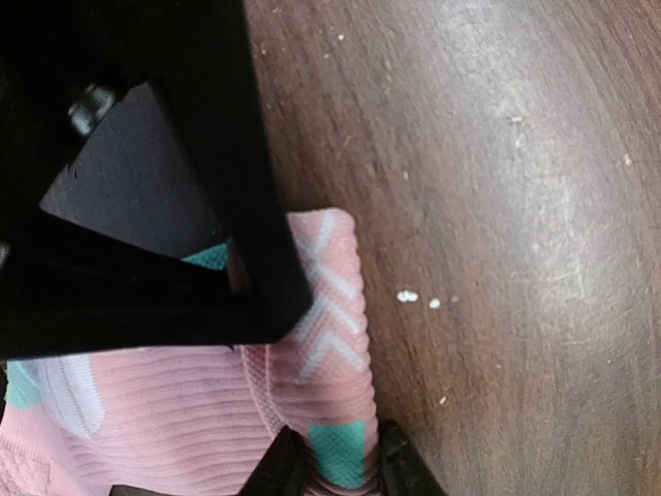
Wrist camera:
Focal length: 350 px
Report the depth value at point (x=601, y=88). [centimetres] Round it.

6 cm

Is the distance from the camera to point (x=133, y=405) greater than the distance to point (x=561, y=309)? Return a boolean.

True

In the actual world, point (x=308, y=351) is how far from point (x=561, y=309) in centimetres? Round it.

7 cm

camera to point (x=581, y=461) distance pls
[centimetres] Round it.

8 cm

What depth would a depth sensor at the camera report for point (x=308, y=351) in centimetres? Round it.

8 cm

Camera distance of point (x=416, y=392) in centimetres? Round it.

9 cm

4 cm — is point (x=552, y=317) closer than that to the camera? Return a boolean.

False

